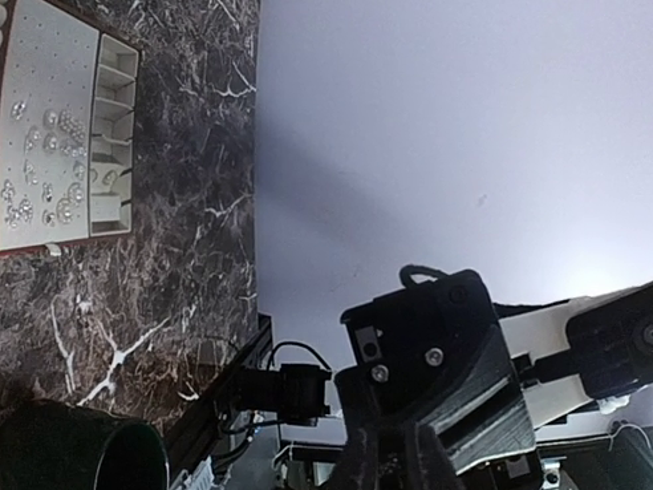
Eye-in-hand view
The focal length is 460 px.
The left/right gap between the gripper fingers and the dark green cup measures 167 millimetres to the left.
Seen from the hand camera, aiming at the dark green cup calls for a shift down.
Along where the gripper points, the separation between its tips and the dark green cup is 39 millimetres.
